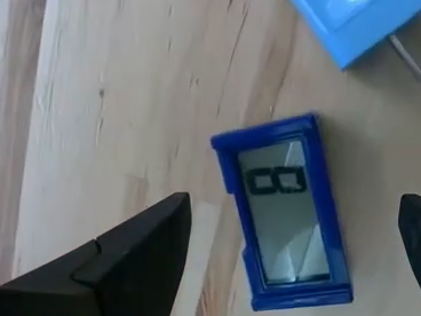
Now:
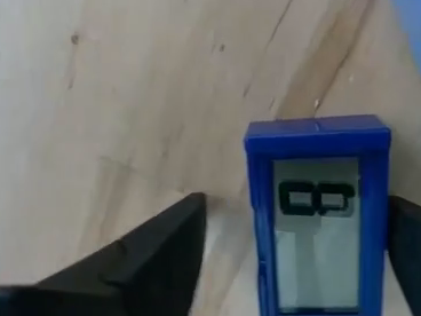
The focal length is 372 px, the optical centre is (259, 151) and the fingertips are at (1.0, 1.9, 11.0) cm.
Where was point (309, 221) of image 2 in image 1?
[275, 199]
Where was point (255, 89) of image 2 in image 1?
[224, 108]
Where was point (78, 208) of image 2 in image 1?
[114, 216]
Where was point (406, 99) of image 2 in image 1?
[338, 94]
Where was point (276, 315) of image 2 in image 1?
[262, 286]
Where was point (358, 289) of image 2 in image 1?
[326, 256]
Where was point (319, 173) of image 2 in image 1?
[274, 159]
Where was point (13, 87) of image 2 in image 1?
[66, 133]
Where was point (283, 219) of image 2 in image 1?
[254, 200]
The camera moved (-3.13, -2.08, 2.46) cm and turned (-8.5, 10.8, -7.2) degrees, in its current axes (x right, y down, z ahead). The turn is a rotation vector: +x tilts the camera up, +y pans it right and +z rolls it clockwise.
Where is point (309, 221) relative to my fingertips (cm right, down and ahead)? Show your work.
Same point in image 1: (275, 199)
Lens distortion: small
Without the rotation = (275, 199) rotated by (8.5, -10.8, 7.2) degrees = (202, 141)
Disparity in x = 202 - 309 = -107 px
Pixels from centre = 202 - 259 = -57 px
Depth = (focal length * move right - pixels from centre * move ahead) / disparity = (372 * (-3.13) - (-57) * 2.46) / (-107) = (-1164.36 - (-140.22)) / (-107) = -1024.14 / (-107) = 9.6 cm
Right of the camera = (x - centre x) * depth / focal length = (309 - 259) * 9.6 / 372 = 1.3 cm
Down from the camera = (y - centre y) * depth / focal length = (221 - 151) * 9.6 / 372 = 1.8 cm
From the fingertips = (right, down, depth) - fingertips = (1.3, 1.8, 9.6) - (1.0, 1.9, 11.0) = (0.3, -0.1, -1.4) cm
Between the fingers? yes
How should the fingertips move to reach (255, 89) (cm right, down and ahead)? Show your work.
Same point in image 1: (224, 108)
Lens distortion: small
Without the rotation = (224, 108) rotated by (8.5, -10.8, 7.2) degrees = (159, 39)
Disparity in x = 159 - 255 = -96 px
Pixels from centre = 159 - 259 = -100 px
Depth = (focal length * move right - pixels from centre * move ahead) / disparity = (372 * (-3.13) - (-100) * 2.46) / (-96) = (-1164.36 - (-246)) / (-96) = -918.36 / (-96) = 9.6 cm
Right of the camera = (x - centre x) * depth / focal length = (255 - 259) * 9.6 / 372 = -0.1 cm
Down from the camera = (y - centre y) * depth / focal length = (89 - 151) * 9.6 / 372 = -1.6 cm
From the fingertips = (right, down, depth) - fingertips = (-0.1, -1.6, 9.6) - (1.0, 1.9, 11.0) = (-1.1, -3.5, -1.4) cm
Between the fingers? no
